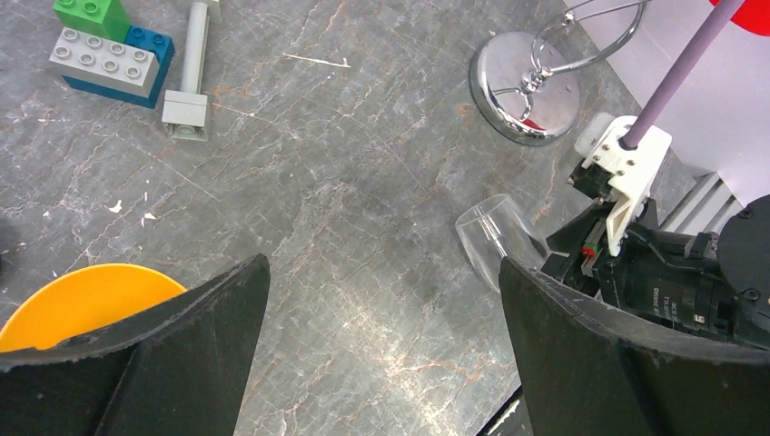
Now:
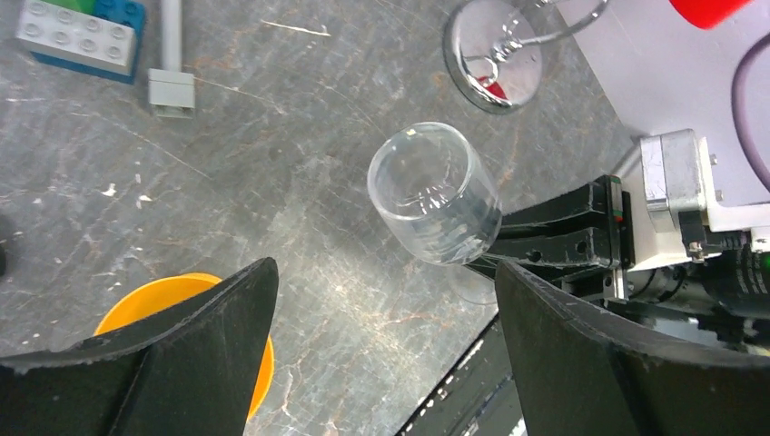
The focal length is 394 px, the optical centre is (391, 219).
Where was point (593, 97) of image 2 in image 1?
hidden
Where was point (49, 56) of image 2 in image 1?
[78, 80]
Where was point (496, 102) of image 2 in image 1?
[528, 132]
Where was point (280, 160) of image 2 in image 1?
[290, 184]
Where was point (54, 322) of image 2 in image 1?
hidden
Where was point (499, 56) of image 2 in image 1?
[530, 87]
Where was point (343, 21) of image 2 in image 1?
[365, 54]
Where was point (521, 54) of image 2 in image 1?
[554, 84]
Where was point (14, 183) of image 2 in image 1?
[29, 195]
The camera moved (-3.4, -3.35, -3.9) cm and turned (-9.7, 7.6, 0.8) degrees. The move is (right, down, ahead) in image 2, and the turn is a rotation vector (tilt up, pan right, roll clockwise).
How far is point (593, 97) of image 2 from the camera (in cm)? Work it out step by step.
In image 1: hidden, so can't triangulate
Depth by eye ~ 59.0 cm
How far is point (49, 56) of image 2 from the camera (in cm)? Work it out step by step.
In image 1: (78, 80)
Lens distortion: small
Without the rotation = (78, 80) rotated by (9.7, -7.6, -0.8) degrees = (-55, -21)
Shift in x = -55 - 49 = -104 px
Pixels from centre = -55 - 391 = -446 px
Depth = (focal length * move right - pixels from centre * move ahead) / shift = (394 * (-3.4) - (-446) * (-3.9)) / (-104) = (-1339.6 - 1739.4) / (-104) = -3079 / (-104) = 29.6 cm
